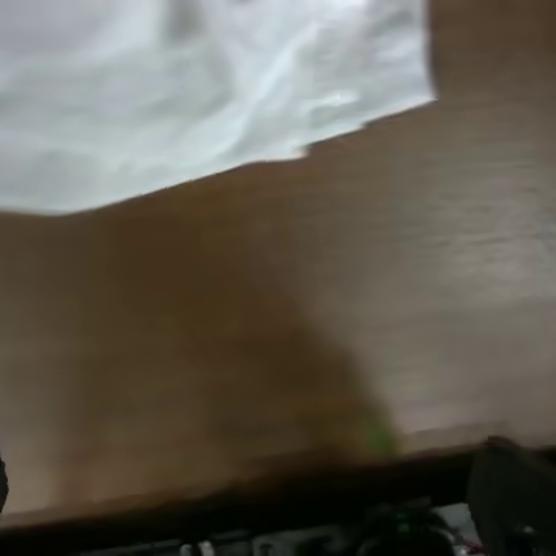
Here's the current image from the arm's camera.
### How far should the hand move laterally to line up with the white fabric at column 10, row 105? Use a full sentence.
The left/right gap between the gripper fingers and the white fabric measures 3.9 inches left.

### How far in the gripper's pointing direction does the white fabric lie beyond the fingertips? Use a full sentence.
The forward offset of the white fabric from the gripper's fingertips along the tool axis is 6.1 inches.

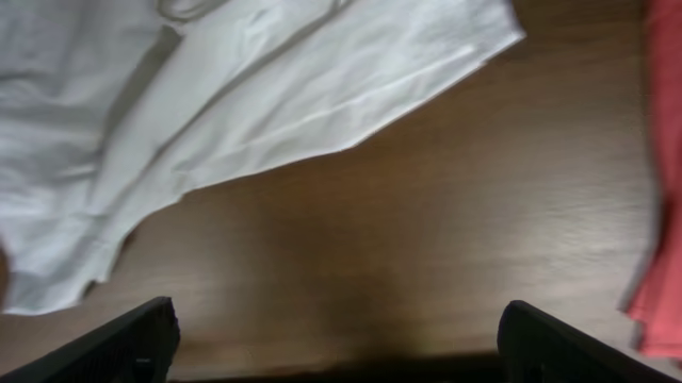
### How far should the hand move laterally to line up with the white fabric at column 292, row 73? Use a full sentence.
The left/right gap between the gripper fingers and the white fabric measures 1.8 inches left.

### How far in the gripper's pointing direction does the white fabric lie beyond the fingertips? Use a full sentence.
The forward offset of the white fabric from the gripper's fingertips along the tool axis is 10.6 inches.

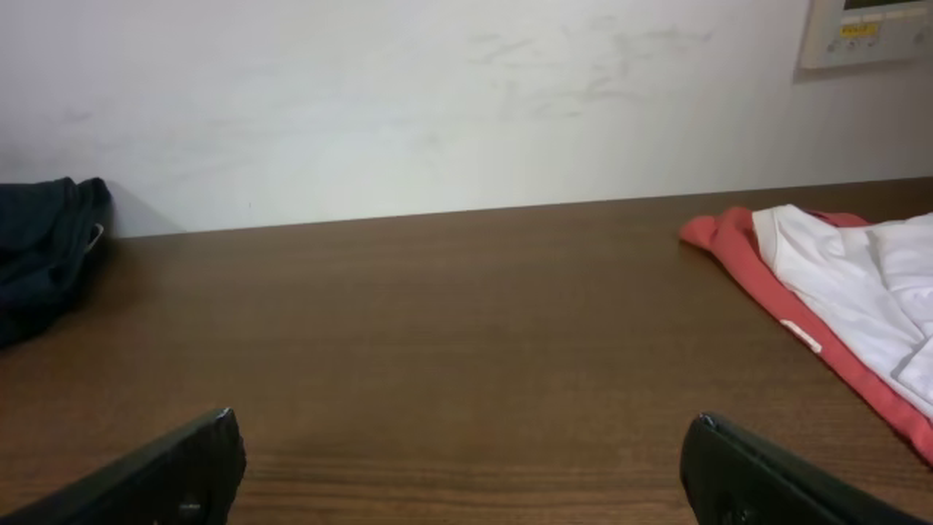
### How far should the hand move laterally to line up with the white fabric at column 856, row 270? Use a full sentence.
The left/right gap between the gripper fingers and the white fabric measures 12.3 inches right.

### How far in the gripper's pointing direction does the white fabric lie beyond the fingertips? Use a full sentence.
The forward offset of the white fabric from the gripper's fingertips along the tool axis is 10.5 inches.

